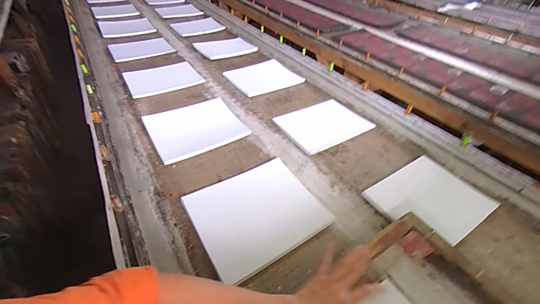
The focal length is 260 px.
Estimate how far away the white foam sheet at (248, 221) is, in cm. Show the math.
Edge pixels: (215, 268), (329, 211)
Real size ≈ 29.8 cm
Apparent size = √((329 - 215)² + (268 - 211)²) = 127 px
Depth = focal length · real size / apparent size = 260 · 29.8 / 127 = 61.0 cm
